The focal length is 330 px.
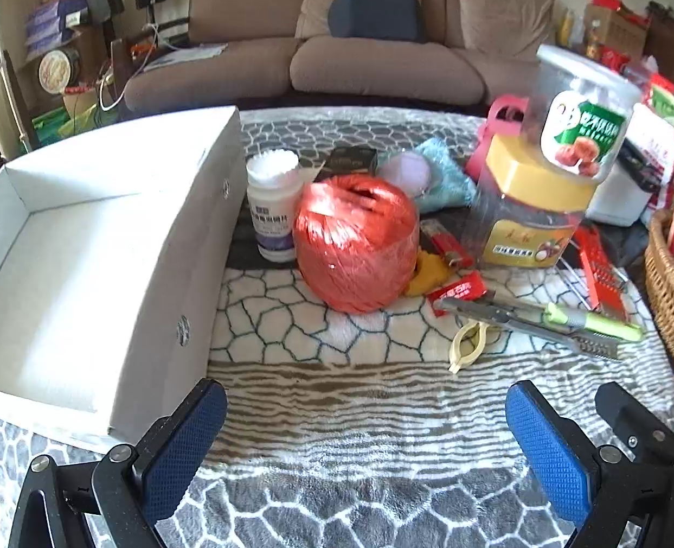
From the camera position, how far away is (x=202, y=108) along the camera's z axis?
3.076 feet

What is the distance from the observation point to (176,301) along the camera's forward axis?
0.618 feet

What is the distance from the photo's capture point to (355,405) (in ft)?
0.712

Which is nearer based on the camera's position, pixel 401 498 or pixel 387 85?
pixel 401 498

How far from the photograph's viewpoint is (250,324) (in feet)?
0.854

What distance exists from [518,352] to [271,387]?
19.7 centimetres

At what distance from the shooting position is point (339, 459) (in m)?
0.191

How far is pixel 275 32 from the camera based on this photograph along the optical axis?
116.2 centimetres

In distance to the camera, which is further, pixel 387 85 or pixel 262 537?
pixel 387 85

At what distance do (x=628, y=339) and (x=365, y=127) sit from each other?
470 millimetres

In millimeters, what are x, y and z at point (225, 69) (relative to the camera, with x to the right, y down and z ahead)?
(-368, -651, 882)

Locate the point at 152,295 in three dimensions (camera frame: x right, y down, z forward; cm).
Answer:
(-9.8, 1.1, 15.9)

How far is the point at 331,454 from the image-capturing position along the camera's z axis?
0.194 meters

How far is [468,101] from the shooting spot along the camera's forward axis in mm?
933

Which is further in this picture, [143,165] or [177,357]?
[143,165]

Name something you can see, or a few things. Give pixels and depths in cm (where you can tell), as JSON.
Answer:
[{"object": "empty box", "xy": [70, 262]}, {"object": "blanket", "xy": [368, 534], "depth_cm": 15.8}]

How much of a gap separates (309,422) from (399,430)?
61 mm

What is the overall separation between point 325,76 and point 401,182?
0.758 metres
